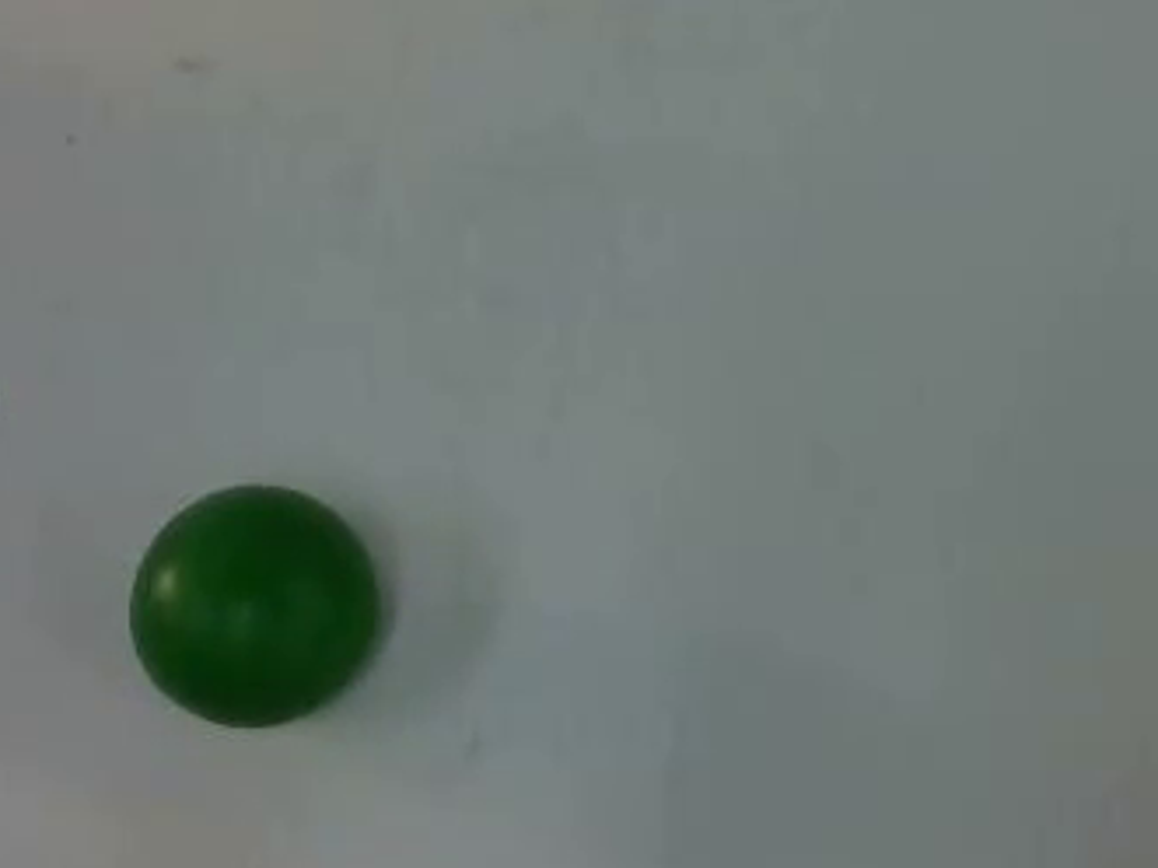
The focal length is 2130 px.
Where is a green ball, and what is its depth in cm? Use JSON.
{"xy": [253, 607], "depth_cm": 38.2}
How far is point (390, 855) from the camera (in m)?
0.40
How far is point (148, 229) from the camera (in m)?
0.45
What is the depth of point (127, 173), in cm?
46.0
